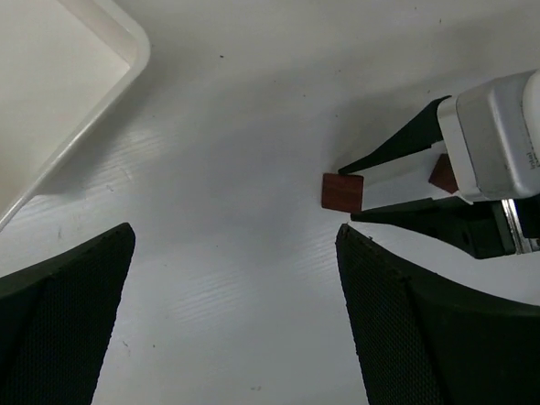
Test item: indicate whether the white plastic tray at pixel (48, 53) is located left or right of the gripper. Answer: left
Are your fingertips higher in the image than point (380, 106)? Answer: no
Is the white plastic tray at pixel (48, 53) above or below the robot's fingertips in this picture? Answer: above
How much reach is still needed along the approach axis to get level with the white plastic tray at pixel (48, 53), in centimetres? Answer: about 14.8 cm
